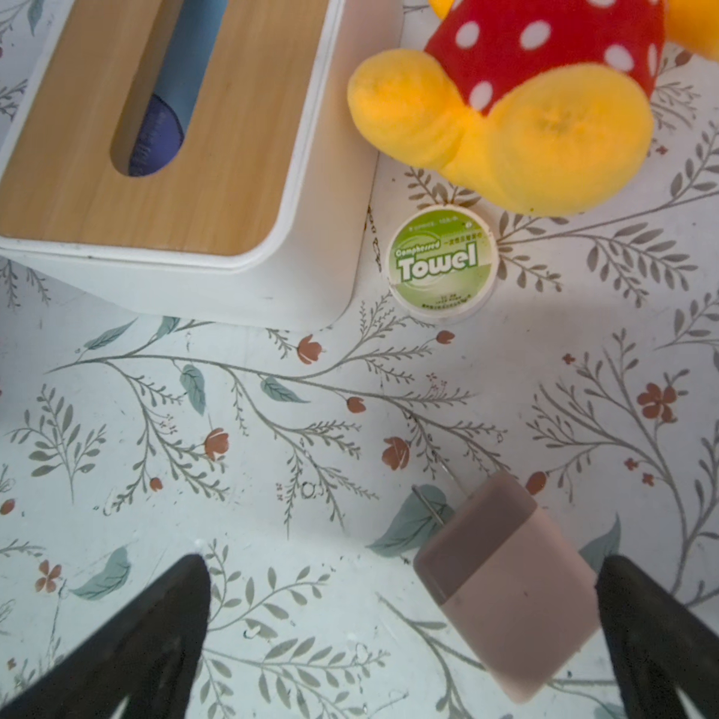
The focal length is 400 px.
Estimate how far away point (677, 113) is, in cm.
17.1
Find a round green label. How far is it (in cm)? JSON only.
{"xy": [440, 268], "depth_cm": 16.1}
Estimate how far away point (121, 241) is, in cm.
12.9
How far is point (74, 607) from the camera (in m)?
0.17
